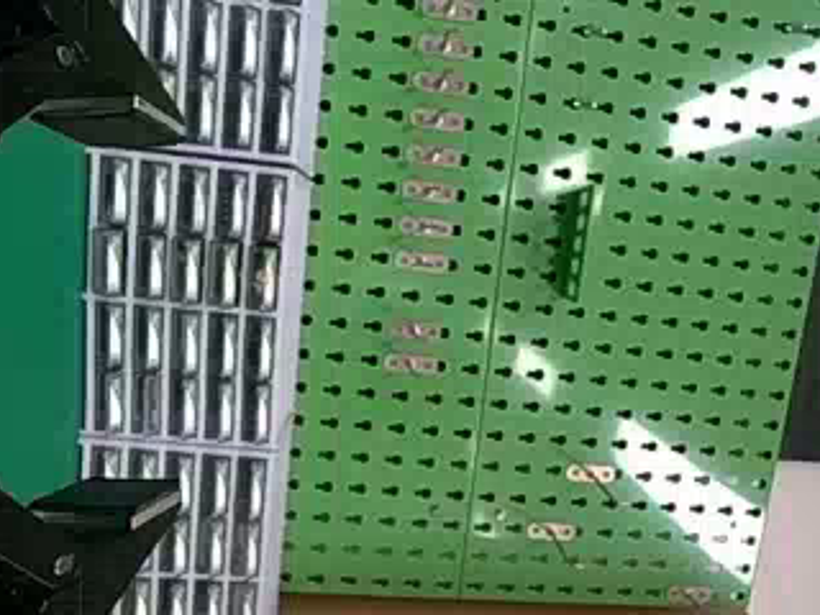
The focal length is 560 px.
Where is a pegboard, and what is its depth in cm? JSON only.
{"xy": [552, 339], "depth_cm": 82.9}
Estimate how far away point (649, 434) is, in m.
0.863
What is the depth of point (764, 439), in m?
0.882
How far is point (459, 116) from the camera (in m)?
0.775
